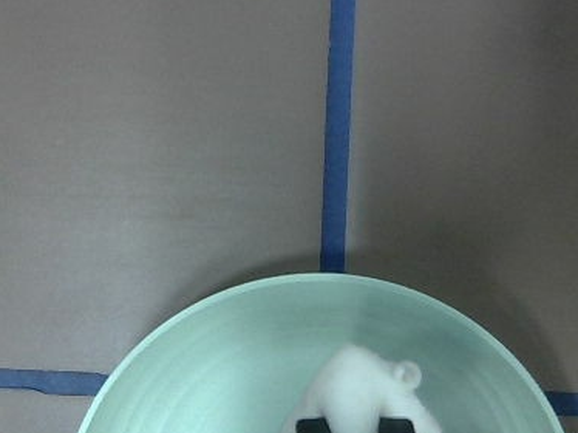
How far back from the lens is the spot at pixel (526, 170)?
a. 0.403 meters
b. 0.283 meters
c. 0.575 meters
b
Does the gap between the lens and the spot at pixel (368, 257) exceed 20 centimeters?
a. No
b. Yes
b
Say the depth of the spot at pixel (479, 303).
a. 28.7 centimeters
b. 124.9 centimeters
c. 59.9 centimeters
a
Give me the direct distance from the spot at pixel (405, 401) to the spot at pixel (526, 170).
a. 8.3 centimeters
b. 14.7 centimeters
b
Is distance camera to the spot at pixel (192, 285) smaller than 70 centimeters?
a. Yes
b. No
a
